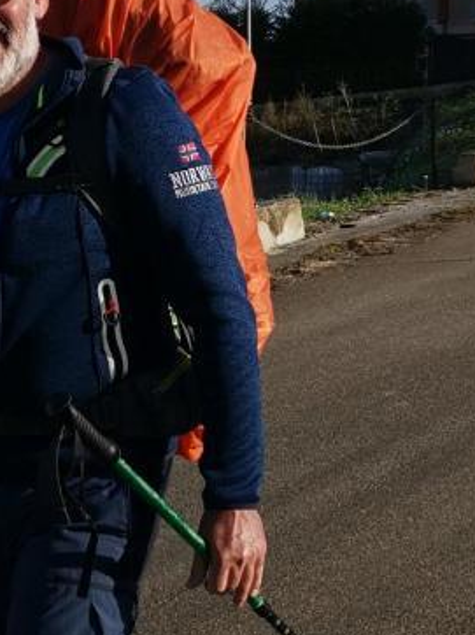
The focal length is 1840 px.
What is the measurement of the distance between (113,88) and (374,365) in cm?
608

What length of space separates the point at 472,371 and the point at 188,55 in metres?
4.94

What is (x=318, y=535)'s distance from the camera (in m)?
6.29

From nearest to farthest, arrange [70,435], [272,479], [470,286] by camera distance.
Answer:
[70,435]
[272,479]
[470,286]

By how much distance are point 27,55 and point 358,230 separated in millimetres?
11100

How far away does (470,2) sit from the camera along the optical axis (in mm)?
70983

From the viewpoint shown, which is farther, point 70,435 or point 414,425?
point 414,425

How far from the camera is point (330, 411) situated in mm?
8223

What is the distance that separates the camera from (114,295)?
315cm

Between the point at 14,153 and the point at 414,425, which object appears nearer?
the point at 14,153

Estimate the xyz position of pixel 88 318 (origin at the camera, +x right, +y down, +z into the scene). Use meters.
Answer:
(-0.25, 0.00, 3.12)

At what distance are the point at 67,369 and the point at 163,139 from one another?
1.40ft

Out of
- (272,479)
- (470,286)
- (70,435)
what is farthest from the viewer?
(470,286)

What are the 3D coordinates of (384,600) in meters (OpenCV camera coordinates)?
(0.45, 0.86, 5.56)

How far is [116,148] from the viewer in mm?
3122

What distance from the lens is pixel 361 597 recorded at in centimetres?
561

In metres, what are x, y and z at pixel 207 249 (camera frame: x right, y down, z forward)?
(-0.05, -0.11, 3.14)

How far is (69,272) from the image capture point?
3.11m

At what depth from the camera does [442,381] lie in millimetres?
8682

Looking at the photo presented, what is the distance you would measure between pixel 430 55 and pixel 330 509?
14.7 m

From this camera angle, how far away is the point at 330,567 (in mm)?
5931

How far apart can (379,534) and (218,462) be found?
3.21m
